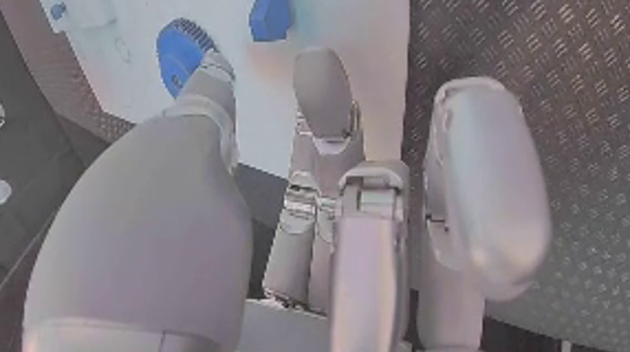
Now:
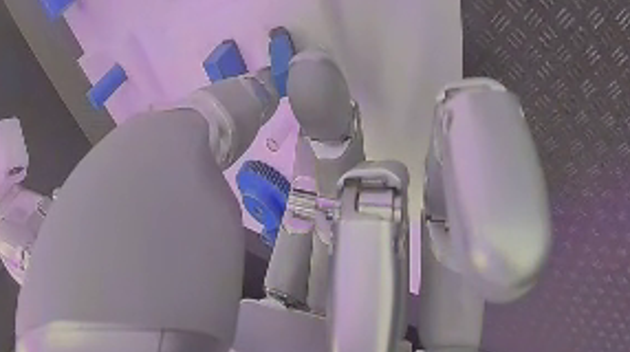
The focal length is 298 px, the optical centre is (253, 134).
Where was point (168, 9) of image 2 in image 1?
out of view
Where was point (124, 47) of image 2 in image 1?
out of view
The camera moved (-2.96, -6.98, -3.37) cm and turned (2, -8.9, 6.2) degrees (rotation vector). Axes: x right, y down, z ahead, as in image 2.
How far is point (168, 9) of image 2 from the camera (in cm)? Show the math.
Match in image 1: out of view, so can't triangulate
Estimated depth ≈ 18.5 cm
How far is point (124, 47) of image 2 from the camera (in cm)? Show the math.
Match in image 1: out of view, so can't triangulate
Estimated depth ≈ 23.7 cm
